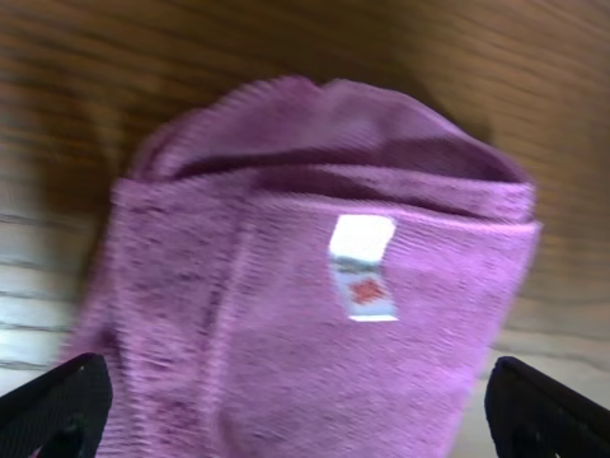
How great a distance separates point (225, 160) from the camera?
124 millimetres

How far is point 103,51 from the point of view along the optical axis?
11.1 cm

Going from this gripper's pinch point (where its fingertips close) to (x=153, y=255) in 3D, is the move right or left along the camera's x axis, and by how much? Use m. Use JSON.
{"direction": "left", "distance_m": 0.040}

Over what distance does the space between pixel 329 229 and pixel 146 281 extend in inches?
2.31

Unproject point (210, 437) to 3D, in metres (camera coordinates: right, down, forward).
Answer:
(-0.031, 0.068, 0.133)

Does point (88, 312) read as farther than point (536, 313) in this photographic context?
No

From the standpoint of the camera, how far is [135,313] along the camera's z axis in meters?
0.12

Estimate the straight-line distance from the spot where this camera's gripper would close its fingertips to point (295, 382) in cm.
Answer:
5.7

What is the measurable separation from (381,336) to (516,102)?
117mm

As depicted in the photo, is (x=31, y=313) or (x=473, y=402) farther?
(x=473, y=402)

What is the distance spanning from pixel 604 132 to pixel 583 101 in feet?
0.08

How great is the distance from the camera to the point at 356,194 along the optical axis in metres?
0.14

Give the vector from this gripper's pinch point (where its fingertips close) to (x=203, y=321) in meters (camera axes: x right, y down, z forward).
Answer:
(-0.027, -0.006, 0.030)

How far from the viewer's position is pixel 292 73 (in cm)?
13.6

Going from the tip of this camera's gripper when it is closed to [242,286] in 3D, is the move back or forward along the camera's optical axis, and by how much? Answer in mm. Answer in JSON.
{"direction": "forward", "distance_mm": 32}

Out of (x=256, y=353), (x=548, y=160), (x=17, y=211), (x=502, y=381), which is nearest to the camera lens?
(x=502, y=381)

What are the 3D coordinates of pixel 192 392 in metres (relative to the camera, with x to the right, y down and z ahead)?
(-0.035, 0.051, 0.128)

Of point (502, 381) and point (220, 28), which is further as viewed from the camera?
point (220, 28)

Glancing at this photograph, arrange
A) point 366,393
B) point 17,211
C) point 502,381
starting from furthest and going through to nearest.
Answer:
point 366,393 → point 17,211 → point 502,381

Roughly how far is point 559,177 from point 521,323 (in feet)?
0.26

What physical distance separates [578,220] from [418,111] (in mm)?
134

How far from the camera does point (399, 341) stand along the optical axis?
0.16m

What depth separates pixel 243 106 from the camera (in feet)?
0.40

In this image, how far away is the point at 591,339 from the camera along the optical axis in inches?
10.11

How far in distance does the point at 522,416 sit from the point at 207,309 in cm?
8.5

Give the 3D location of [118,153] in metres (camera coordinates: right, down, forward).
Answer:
(-0.055, -0.022, 0.119)

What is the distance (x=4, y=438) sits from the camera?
0.06m
